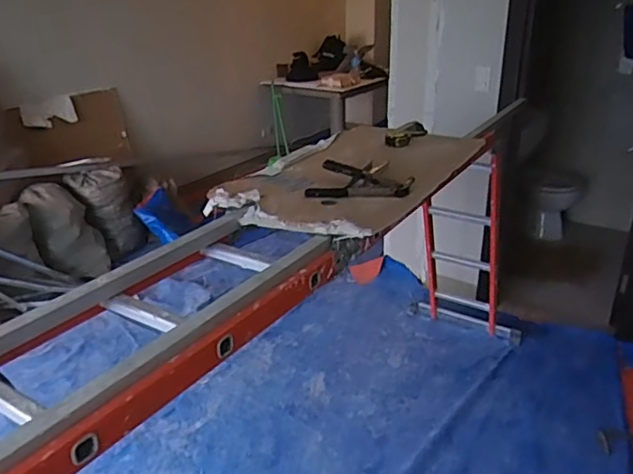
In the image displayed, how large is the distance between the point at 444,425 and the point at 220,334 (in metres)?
1.629

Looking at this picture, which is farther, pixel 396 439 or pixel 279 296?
pixel 396 439

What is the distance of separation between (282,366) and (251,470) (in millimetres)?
642

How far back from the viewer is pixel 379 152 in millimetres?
1695

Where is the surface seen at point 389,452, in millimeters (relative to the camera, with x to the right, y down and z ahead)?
(280, 827, 2156)

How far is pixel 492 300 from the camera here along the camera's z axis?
2724 millimetres

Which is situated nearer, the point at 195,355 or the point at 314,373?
the point at 195,355

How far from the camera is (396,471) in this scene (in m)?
2.053

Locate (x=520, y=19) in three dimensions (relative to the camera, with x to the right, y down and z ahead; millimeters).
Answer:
(937, -1001, 2576)

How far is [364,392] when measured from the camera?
99.00 inches

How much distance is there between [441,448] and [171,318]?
5.050 feet

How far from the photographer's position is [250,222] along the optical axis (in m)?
1.347

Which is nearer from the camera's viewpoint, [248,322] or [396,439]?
[248,322]

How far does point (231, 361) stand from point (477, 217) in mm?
1427

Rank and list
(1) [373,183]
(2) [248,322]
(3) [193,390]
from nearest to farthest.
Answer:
(2) [248,322]
(1) [373,183]
(3) [193,390]

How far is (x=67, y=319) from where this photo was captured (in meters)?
1.032

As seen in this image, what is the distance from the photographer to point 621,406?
2444 millimetres

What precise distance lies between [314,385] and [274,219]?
4.827ft

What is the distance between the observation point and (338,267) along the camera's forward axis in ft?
4.083

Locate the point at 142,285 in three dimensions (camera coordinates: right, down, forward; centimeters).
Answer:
(-34.7, 9.7, 113.8)

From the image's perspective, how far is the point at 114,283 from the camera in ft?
3.576

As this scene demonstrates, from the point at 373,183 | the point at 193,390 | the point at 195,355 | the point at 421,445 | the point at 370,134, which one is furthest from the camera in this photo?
the point at 193,390

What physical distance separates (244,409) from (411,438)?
743 mm
